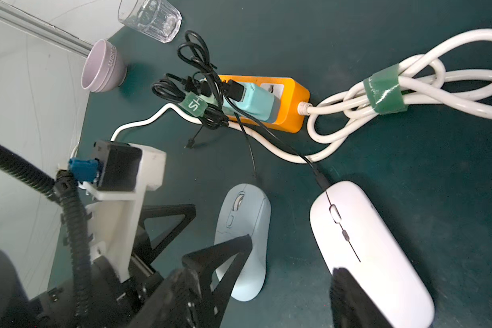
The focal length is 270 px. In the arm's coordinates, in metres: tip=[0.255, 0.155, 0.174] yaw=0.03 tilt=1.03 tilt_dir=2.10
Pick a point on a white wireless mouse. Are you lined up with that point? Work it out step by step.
White wireless mouse: pixel (342, 213)
Spot straight below the gripper: (376, 268)
Offset right in the picture ~ -0.021 m
Offset up in the picture ~ 0.039 m
Picture right, in the arm's axes = (cos(yaw), sin(yaw)) = (cos(0.03), sin(0.03)) = (1.000, 0.030)
Picture up, in the arm's axes = (-sin(yaw), cos(yaw)) = (-0.030, 1.000)
Move = offset right * picture right + offset up * picture up = -0.021 * (1.000, 0.030) + 0.039 * (-0.030, 1.000) = (-0.022, 0.038) m
Goal = tip + move = (0.255, 0.155) + (-0.022, 0.038) = (0.233, 0.193) m
Distance to move = sqrt((-0.022)**2 + 0.038**2) = 0.044 m
Lined up (within 0.02 m)? 0.044 >= 0.02, so no
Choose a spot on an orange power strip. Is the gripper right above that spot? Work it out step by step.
Orange power strip: pixel (291, 93)
Spot straight below the gripper: (376, 268)
Offset right in the picture ~ -0.056 m
Offset up in the picture ~ 0.151 m
Picture right, in the arm's axes = (cos(yaw), sin(yaw)) = (cos(0.03), sin(0.03)) = (1.000, 0.030)
Picture up, in the arm's axes = (-sin(yaw), cos(yaw)) = (-0.030, 1.000)
Move = offset right * picture right + offset up * picture up = -0.056 * (1.000, 0.030) + 0.151 * (-0.030, 1.000) = (-0.061, 0.149) m
Goal = tip + move = (0.255, 0.155) + (-0.061, 0.149) = (0.194, 0.304) m
Distance to move = sqrt((-0.061)**2 + 0.149**2) = 0.161 m
Lined up (within 0.02 m)? 0.161 >= 0.02, so no
